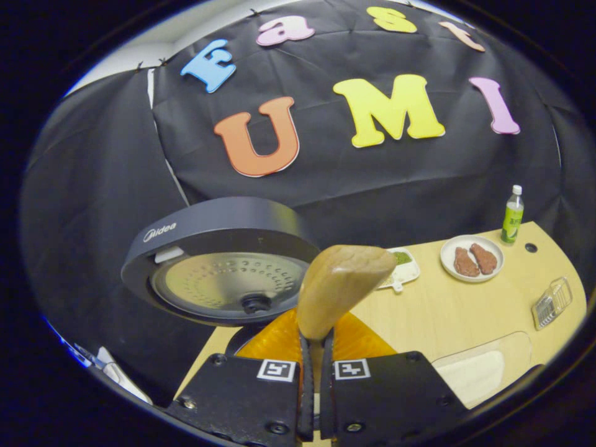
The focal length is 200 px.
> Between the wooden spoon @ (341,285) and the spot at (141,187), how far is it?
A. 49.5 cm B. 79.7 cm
B
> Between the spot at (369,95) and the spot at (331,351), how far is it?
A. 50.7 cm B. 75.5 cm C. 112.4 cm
B
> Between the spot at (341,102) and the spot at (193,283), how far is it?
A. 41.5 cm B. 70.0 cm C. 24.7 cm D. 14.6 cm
B
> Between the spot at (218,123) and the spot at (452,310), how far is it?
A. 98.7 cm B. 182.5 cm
A
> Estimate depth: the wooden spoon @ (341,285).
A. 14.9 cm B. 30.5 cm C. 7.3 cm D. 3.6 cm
C
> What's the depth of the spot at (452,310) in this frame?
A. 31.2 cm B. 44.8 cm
A
